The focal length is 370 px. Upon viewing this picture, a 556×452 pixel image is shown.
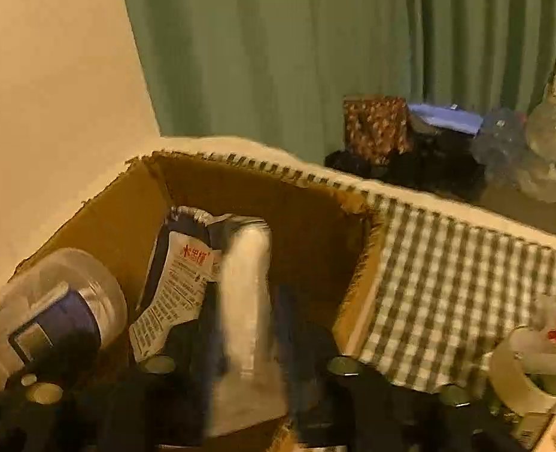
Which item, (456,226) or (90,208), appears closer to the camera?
(90,208)

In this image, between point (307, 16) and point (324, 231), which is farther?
point (307, 16)

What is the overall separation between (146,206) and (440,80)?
1857 millimetres

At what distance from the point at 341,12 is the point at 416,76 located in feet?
2.69

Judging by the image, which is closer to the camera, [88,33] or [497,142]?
[88,33]

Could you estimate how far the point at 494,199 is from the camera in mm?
1268

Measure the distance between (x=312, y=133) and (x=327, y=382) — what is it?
1114 mm

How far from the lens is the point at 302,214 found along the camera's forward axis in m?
0.27

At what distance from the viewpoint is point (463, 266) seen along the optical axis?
0.36 m

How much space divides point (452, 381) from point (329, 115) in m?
1.11

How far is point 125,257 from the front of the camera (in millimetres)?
330

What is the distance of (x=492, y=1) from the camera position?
129.4cm

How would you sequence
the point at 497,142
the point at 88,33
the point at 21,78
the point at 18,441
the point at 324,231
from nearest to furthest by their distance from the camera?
the point at 18,441 → the point at 324,231 → the point at 21,78 → the point at 88,33 → the point at 497,142

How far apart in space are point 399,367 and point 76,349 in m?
0.26

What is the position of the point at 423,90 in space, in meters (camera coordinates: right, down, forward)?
(0.801, -0.714, 1.795)

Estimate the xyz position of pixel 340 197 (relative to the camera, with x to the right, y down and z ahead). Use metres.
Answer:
(0.043, -0.019, 0.249)

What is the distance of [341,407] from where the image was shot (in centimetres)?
7.4

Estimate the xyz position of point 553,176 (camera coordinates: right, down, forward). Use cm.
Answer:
(107.1, -16.0, 112.5)

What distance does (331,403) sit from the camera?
76mm

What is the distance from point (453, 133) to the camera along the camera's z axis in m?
1.55

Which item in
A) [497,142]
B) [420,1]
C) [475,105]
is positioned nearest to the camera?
[497,142]

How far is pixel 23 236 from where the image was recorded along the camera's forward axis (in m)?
0.46

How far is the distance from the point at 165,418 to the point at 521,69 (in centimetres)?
197.7
